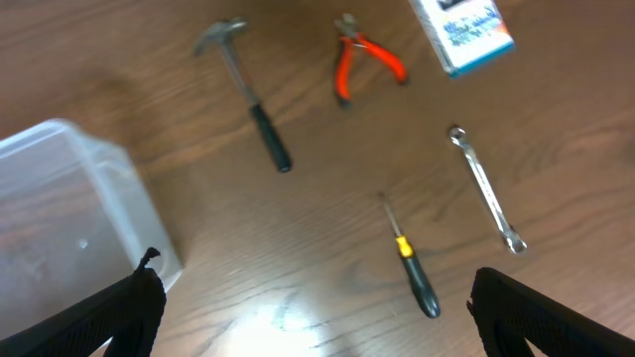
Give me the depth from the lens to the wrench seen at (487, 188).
378 mm

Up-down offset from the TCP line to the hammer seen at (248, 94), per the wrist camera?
4 mm up

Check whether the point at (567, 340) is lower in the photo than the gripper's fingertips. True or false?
true

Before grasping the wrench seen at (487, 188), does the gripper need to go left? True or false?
false

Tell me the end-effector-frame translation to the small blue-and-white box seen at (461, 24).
165 mm right, 79 mm up and 332 mm forward

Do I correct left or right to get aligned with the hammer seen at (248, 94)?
left

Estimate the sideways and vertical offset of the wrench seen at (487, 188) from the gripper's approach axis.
202 mm right and 98 mm down

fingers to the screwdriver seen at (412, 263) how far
299 mm

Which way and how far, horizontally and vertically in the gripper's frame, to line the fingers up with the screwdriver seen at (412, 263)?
109 mm right and 169 mm down

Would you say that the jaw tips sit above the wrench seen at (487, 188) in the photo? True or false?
false

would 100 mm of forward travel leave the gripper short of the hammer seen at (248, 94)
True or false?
true

